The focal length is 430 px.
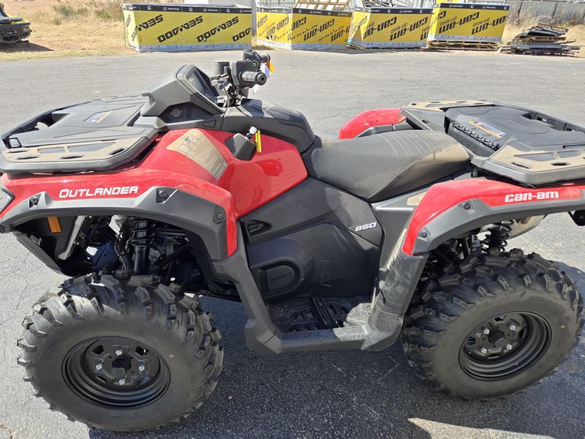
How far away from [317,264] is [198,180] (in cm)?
81

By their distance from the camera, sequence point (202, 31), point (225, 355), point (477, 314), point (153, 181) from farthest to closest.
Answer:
point (202, 31) → point (225, 355) → point (477, 314) → point (153, 181)

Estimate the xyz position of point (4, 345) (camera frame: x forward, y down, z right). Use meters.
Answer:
(2.53, 0.74, -1.69)

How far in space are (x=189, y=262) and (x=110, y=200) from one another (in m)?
0.82

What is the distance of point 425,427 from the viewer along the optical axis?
2.11m

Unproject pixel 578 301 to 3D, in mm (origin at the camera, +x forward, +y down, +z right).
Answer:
(2020, 385, 1336)

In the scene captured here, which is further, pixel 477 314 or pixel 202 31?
pixel 202 31

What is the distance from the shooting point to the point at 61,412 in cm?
196

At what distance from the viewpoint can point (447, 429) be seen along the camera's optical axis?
2098 mm

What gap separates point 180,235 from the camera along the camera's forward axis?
209 cm

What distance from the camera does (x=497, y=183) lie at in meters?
1.88

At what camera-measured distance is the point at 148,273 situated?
2150mm

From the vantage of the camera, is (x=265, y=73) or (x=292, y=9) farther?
(x=292, y=9)

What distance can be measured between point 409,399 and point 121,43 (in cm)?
1773

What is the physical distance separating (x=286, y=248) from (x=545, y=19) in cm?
2840

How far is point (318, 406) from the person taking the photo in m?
2.21

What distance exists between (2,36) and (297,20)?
32.3 feet

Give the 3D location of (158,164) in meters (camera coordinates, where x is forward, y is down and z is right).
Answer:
(1.73, -0.22, -0.54)

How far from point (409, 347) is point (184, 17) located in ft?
49.3

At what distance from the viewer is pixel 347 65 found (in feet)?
40.3

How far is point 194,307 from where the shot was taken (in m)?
1.87

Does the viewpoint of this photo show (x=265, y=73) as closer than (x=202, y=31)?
Yes

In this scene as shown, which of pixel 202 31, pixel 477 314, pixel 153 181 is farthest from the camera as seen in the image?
pixel 202 31
